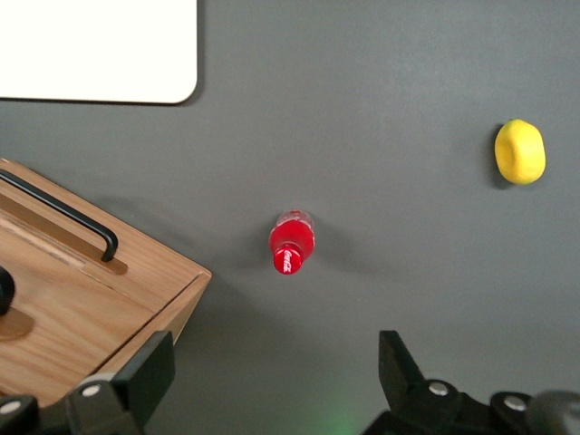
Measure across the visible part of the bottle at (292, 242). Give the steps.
Actual span ≈ 5.2 cm
Opposite edges: (269, 242), (314, 242)
Span in the image = 314 − 269 = 45 px
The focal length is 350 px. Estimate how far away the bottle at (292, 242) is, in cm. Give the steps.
Distance from the camera = focal length × actual span ÷ span in the image = 350 × 5.2 ÷ 45 = 40.4 cm
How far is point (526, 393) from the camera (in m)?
0.542
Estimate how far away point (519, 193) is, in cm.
49.3
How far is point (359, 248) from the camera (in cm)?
51.0
